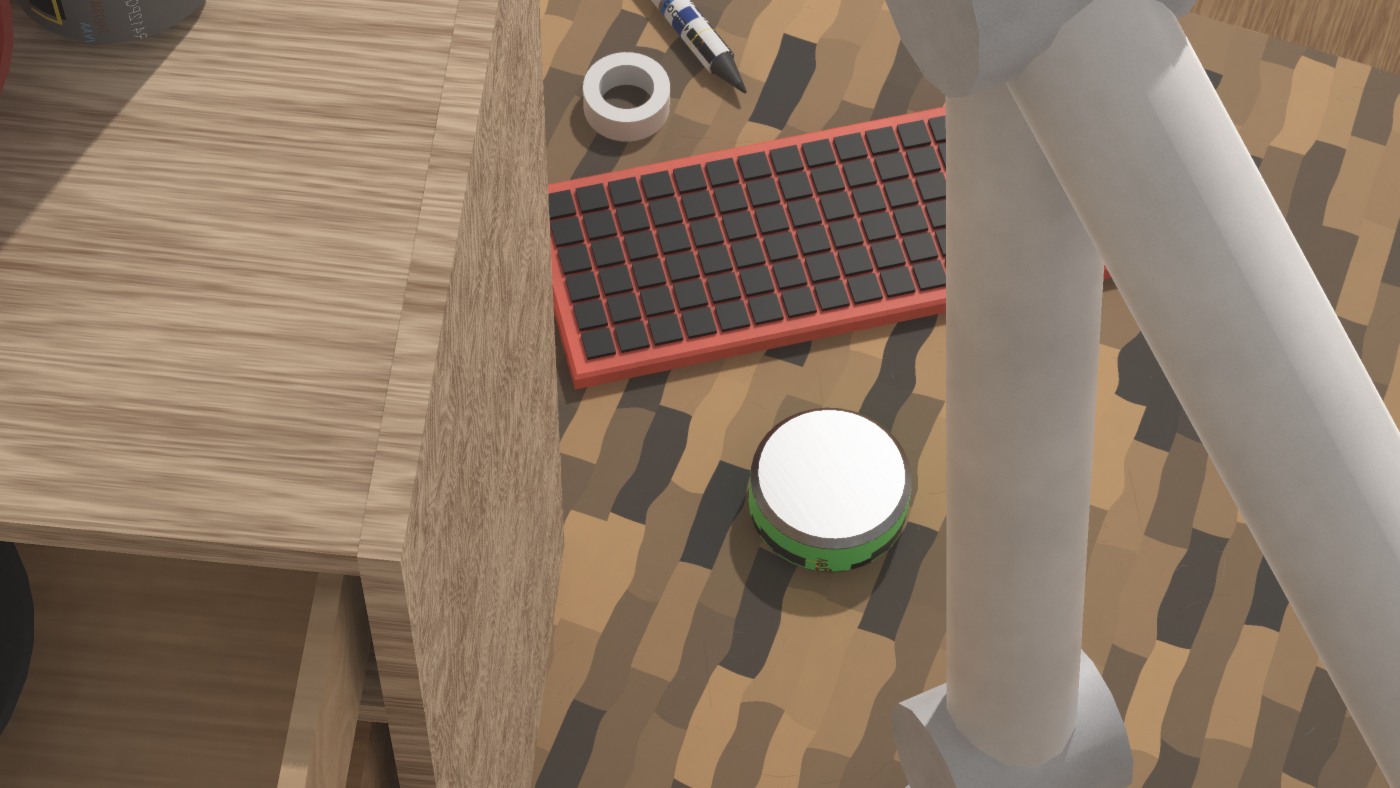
Okay, the can at (829, 489) versus the surface at (323, 598): which one's closer to the camera? -> the surface at (323, 598)
What's the distance from my viewpoint to the surface at (629, 265)? -> 1.52 m
What's the spatial distance between the surface at (629, 265) and the can at (829, 489)? -> 0.19 m
distance camera the surface at (1354, 48) -> 2.73 m
